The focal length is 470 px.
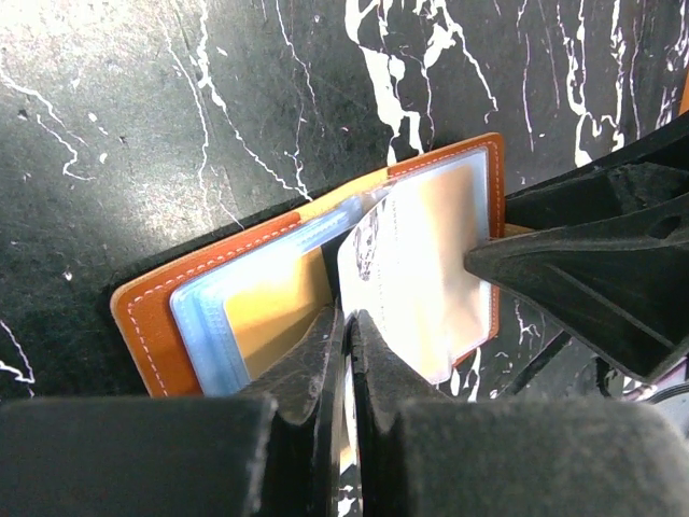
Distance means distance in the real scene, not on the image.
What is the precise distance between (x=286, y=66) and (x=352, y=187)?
43 mm

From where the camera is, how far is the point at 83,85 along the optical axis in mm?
105

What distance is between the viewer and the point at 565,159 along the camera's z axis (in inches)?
10.00

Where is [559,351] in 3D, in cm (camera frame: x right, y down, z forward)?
(14.4, 6.2, 30.7)

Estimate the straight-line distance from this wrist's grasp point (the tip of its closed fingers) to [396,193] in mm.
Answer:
48

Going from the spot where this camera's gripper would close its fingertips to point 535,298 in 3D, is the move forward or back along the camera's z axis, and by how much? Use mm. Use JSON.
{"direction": "forward", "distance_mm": 36}

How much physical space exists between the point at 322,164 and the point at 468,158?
0.219ft

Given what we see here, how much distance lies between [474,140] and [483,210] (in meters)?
0.03

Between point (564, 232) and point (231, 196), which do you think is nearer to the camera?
point (231, 196)

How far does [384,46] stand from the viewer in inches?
6.18

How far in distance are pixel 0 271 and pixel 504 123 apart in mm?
194

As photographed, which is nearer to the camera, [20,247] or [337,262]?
[20,247]

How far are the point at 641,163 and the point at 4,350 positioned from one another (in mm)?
203

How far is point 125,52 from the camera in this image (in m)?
0.11

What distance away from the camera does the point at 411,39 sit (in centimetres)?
16.4

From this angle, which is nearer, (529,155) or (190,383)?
(190,383)

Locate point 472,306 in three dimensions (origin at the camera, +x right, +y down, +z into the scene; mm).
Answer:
(58, 22, 211)

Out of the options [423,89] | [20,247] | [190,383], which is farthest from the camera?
[423,89]

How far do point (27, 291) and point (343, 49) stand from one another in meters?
0.11

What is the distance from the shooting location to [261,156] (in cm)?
13.7

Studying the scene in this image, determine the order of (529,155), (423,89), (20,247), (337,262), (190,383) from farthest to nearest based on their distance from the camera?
(529,155) → (423,89) → (337,262) → (190,383) → (20,247)

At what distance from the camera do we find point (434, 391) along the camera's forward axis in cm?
8.1

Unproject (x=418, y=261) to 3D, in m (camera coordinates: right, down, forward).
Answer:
(0.029, 0.001, 0.180)

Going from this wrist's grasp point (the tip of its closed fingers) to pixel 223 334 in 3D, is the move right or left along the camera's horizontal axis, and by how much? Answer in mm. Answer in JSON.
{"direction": "left", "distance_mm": 34}

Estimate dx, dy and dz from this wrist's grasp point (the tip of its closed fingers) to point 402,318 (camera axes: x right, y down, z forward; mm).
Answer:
(22, 4, 30)

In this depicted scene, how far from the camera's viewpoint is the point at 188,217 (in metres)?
0.13

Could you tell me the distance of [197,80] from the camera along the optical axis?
121mm
